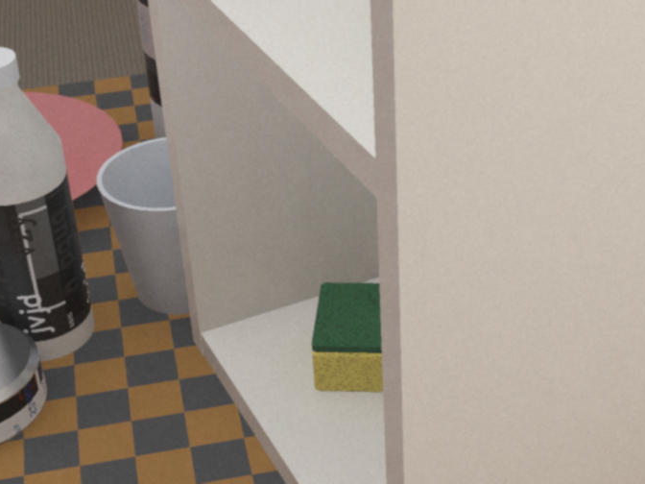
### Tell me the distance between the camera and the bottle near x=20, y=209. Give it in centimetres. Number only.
73.4

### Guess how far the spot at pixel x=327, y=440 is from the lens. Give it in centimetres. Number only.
69.6

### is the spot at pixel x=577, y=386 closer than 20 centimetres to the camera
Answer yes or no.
no

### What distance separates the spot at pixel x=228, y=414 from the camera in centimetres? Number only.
74.3

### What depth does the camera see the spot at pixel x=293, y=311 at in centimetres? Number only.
79.4

